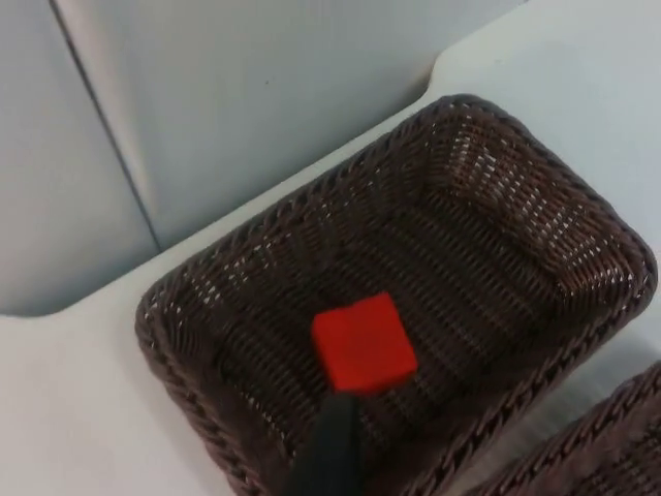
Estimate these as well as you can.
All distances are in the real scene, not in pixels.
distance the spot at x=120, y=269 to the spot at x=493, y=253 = 28 centimeters
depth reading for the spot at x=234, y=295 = 41 centimeters
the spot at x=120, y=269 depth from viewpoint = 49 centimeters
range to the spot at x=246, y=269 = 40 centimeters
